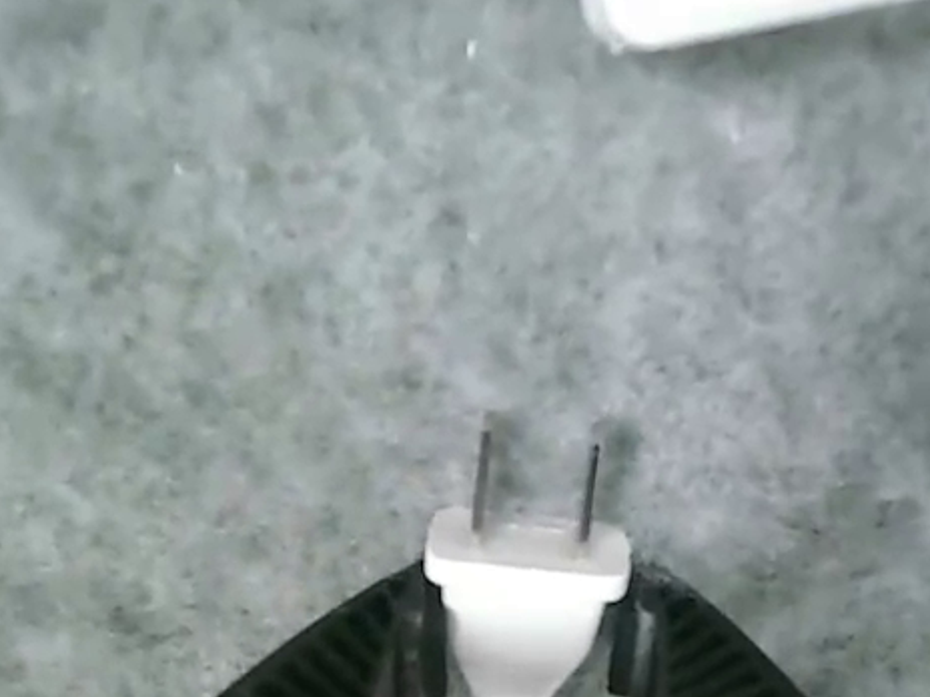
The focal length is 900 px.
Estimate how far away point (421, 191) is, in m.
0.100
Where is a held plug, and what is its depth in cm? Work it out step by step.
Location: (532, 559)
Edge pixels: (425, 562), (593, 644)
Span in pixels = √((593 − 425)² + (644 − 562)²) = 187 px
Physical span ≈ 2.4 cm
Distance = focal length × physical span ÷ span in pixels = 900 × 2.4 ÷ 187 = 11.6 cm
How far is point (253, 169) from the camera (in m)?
0.099
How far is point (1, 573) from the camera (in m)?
0.121
